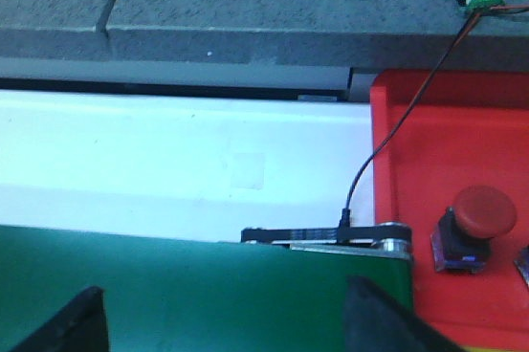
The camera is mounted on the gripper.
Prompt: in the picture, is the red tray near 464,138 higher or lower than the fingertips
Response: higher

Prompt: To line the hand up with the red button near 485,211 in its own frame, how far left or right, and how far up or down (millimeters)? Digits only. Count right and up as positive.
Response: 169, -52

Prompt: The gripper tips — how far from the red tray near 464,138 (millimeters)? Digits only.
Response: 391

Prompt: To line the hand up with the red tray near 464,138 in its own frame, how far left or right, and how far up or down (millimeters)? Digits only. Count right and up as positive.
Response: 216, -37

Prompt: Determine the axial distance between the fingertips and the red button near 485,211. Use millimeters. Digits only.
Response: 189

